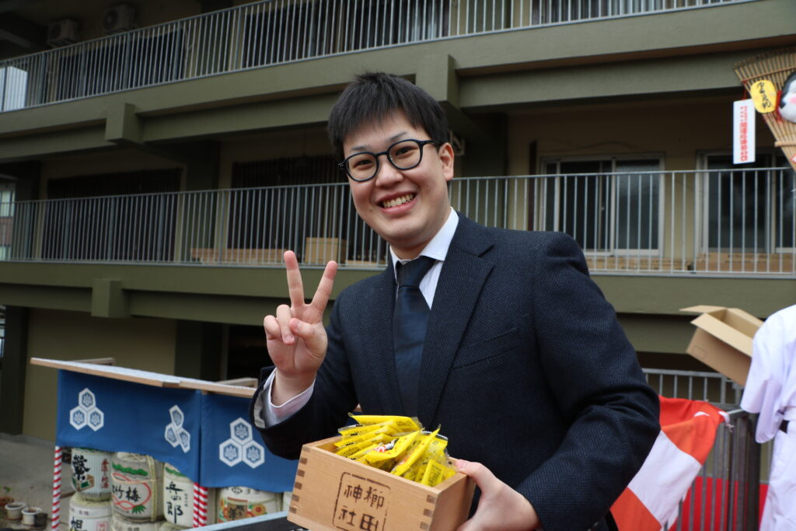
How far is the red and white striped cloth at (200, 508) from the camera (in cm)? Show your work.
Edges: (198, 484), (197, 527)
Actual span ≈ 29.9 cm
Span in pixels = √((198 - 197)² + (527 - 484)²) = 43 px
Focal length ≈ 570 px
Depth = focal length · actual span / span in pixels = 570 · 29.9 / 43 = 396.3 cm
